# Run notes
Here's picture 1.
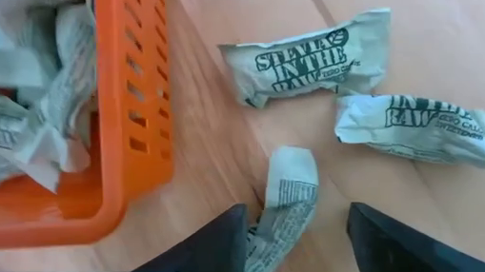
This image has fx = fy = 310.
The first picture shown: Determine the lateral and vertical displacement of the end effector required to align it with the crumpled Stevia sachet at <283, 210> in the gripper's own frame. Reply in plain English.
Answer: 0.7 cm left and 0.5 cm up should do it.
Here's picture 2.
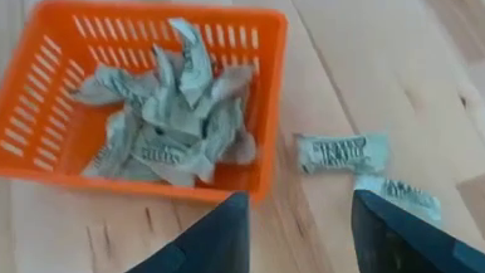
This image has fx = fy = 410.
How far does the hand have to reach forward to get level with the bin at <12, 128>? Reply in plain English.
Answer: It's 11.7 cm.
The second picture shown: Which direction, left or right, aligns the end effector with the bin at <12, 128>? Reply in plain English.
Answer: Hmm, left.
